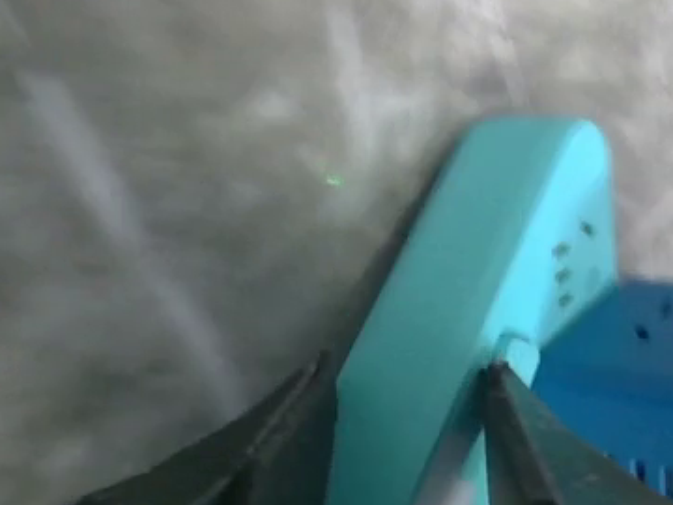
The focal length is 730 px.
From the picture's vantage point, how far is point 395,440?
0.137 m

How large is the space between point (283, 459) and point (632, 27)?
184mm

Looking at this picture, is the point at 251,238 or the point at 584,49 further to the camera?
the point at 584,49

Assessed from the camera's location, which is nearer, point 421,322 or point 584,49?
point 421,322

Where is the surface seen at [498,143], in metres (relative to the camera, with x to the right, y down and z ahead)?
(0.037, -0.025, 0.166)

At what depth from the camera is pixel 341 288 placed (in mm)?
171

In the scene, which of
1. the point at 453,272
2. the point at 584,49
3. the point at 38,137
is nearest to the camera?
the point at 38,137

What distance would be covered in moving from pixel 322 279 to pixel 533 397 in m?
0.064

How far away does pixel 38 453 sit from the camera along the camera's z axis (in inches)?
5.42

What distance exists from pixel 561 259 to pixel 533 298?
14mm

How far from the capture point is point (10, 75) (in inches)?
5.01

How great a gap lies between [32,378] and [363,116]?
86 mm

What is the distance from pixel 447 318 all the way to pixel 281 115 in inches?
2.14

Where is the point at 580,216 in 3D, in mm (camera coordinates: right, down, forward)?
(56, -9, 164)

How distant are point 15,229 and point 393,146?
8.2 centimetres

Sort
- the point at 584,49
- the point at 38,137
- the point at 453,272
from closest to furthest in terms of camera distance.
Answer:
the point at 38,137, the point at 453,272, the point at 584,49

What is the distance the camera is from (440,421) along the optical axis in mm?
134

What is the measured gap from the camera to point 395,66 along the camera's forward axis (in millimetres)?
171

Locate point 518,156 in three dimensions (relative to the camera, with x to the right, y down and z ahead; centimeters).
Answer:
(4.1, -2.2, 16.1)

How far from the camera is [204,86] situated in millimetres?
146

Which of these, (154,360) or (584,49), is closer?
(154,360)

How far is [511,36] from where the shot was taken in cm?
19.0

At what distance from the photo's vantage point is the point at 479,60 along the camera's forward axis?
185 millimetres
